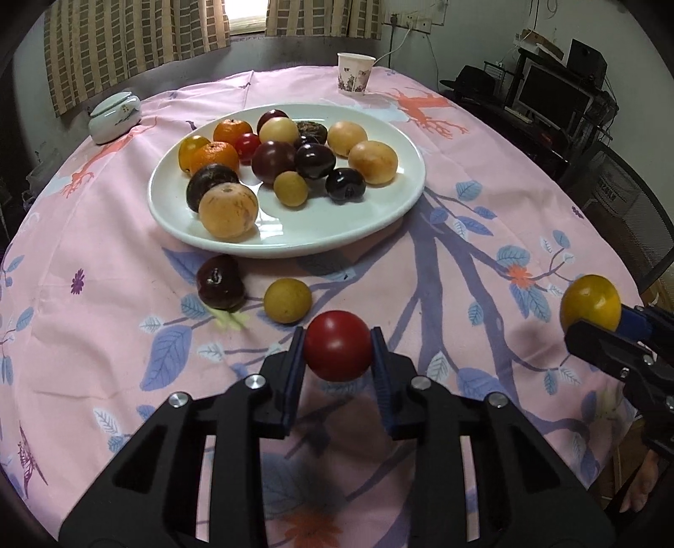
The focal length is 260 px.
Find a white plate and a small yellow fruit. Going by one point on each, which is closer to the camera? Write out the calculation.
White plate: at (324, 225), depth: about 18.9 cm
Small yellow fruit: at (289, 301), depth: about 13.6 cm
Comparison: 13.6 < 18.9
Closer: small yellow fruit
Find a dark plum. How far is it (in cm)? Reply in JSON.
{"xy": [314, 160], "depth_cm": 18.2}
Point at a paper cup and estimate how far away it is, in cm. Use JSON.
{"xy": [354, 67], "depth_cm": 36.3}
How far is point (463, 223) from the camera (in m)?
0.213
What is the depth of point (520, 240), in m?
0.202
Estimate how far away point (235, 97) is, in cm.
40.5
